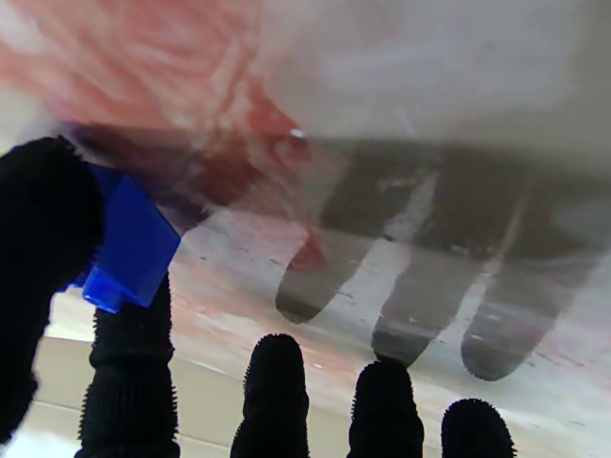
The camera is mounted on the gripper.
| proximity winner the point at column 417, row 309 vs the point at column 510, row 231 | point at column 510, row 231 |
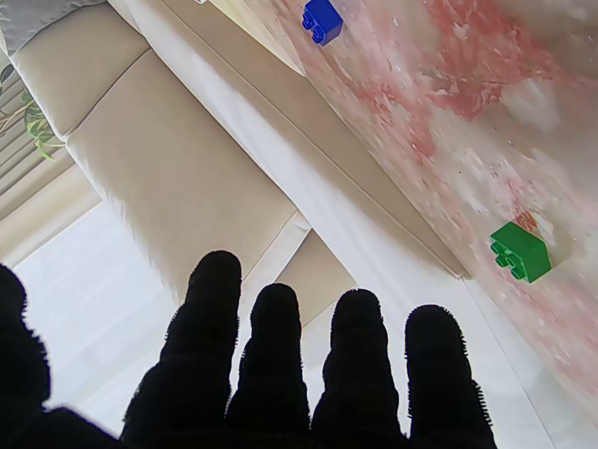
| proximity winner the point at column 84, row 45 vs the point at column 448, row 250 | point at column 448, row 250 |
